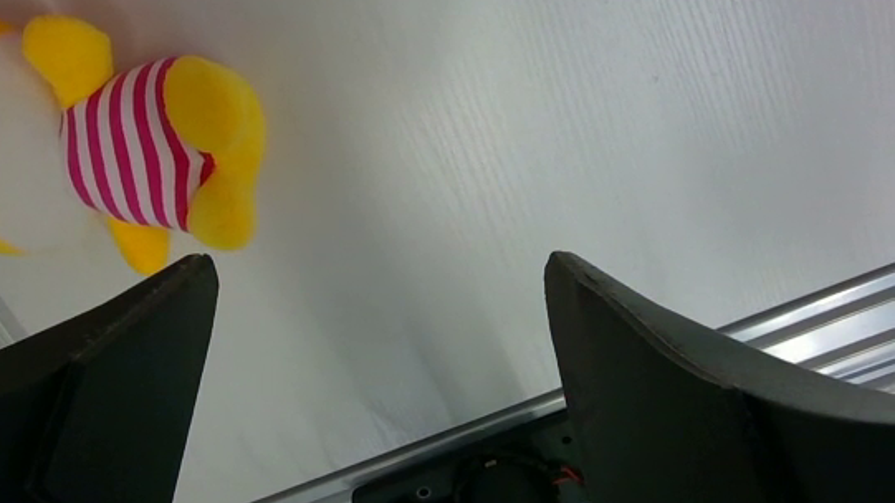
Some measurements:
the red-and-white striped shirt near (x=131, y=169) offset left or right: Left: 0.112 m.
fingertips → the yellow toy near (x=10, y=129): 0.209 m.
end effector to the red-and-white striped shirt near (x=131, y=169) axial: 0.112 m.
